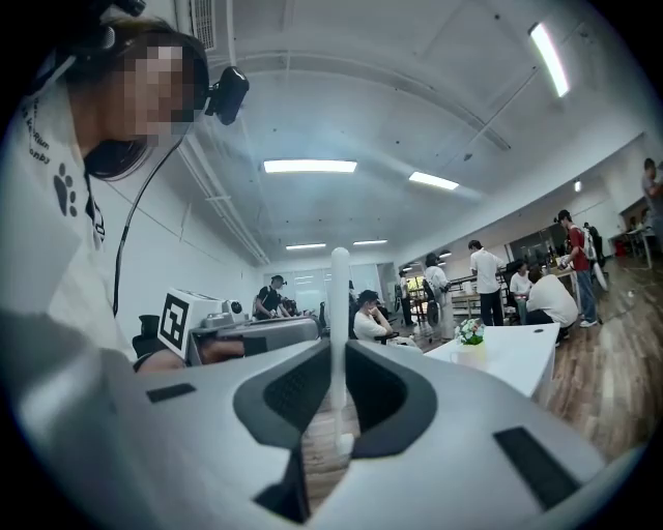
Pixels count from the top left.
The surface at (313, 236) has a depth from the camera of 225.7 in.
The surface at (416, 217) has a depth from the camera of 203.5 in.
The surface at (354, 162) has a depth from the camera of 74.1 in.
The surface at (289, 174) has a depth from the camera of 114.9 in.
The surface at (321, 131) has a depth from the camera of 82.6 in.
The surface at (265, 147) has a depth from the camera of 86.2 in.
